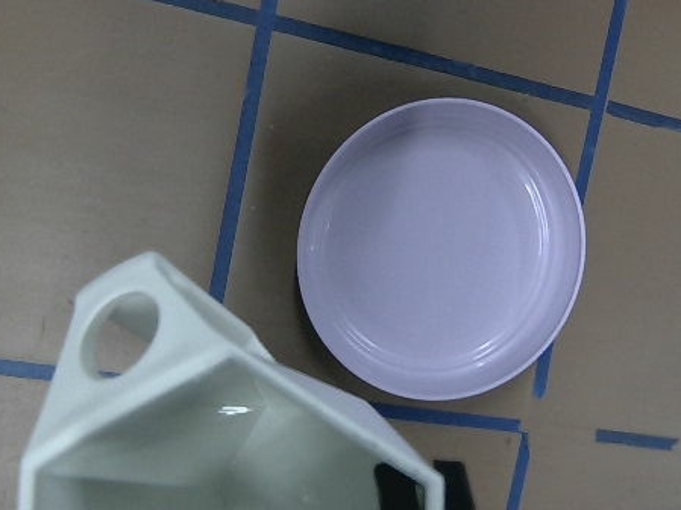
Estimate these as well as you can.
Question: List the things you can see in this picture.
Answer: I can see a round pale purple plate, a brownish surface marked with blue tape lines, and part of a white gripper.

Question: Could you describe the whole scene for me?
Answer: A shallow, pale purple dish sits empty on a brownish surface marked into sections with strips of blue tape. Part of a white gripper with a round hole in it fills the lower left of the view.

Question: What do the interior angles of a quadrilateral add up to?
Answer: The interior angles of a quadrilateral add up to 360 degrees.

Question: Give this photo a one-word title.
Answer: Plate

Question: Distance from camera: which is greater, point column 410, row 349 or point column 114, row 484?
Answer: point column 410, row 349

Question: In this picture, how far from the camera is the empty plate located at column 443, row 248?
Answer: 47.5 centimeters

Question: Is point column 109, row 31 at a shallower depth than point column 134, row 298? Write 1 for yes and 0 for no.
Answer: 0

